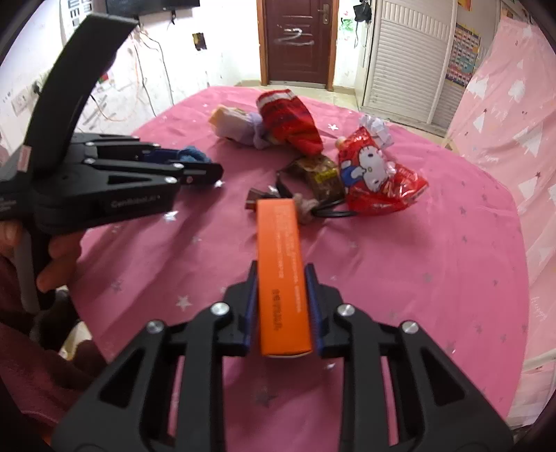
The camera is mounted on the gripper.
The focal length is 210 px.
[request] Please compare the brown snack wrapper seen at (321, 174) and the red Hello Kitty wrapper seen at (375, 174) and say which is nearer to the camera.
[reply] the red Hello Kitty wrapper
[request] What's the distance from my viewpoint to pixel (218, 236)?
[reply] 14.9 cm
[request] Depth reading at the blue ball seen at (195, 155)?
[reply] 17.0 cm
[request] For this image, determine the depth of the long orange box seen at (283, 275).
[reply] 10.6 cm
[request] Which one is closer up, pixel (415, 150) or pixel (199, 267)?
[reply] pixel (199, 267)
[request] What's the 3D distance pixel (388, 235) to the long orange box seen at (283, 275)?
[reply] 9.2 cm
[request] Under 20 cm from the camera, pixel (357, 319)? Return a boolean.
[reply] true
[request] What's the distance to pixel (388, 235) from the camera position?
[reply] 14.9 cm
